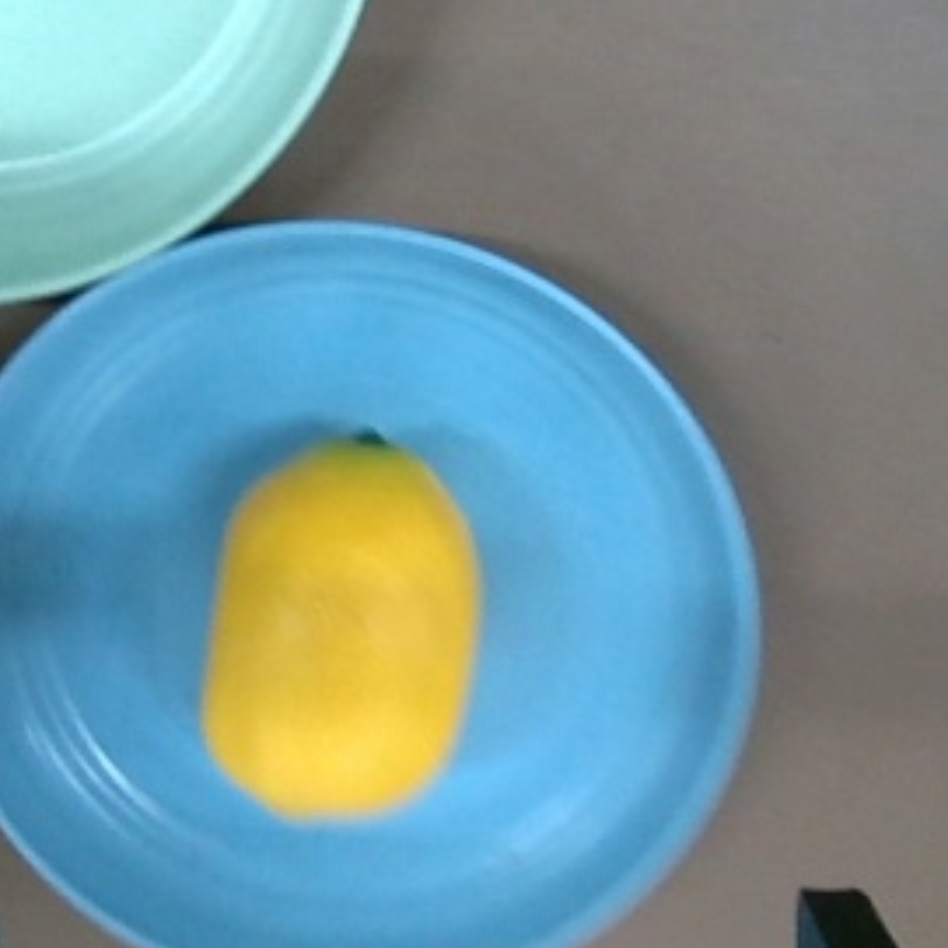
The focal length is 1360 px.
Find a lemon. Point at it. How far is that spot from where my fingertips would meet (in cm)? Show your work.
Where the fingertips would meet: pixel (399, 918), depth ~ 16.4 cm
Lemon: pixel (344, 631), depth ~ 28.0 cm
Forward = object depth - fingertip depth = 28.0 - 16.4 = 11.6 cm
Right of the fingertips ~ -1.9 cm
Down from the fingertips ~ -1.7 cm
Straight-line distance = sqrt(forward**2 + right**2 + down**2) = sqrt(11.6**2 + (-1.9)**2 + (-1.7)**2) = 11.9 cm
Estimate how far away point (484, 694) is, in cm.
33.8
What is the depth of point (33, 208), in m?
0.309
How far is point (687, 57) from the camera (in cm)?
31.2
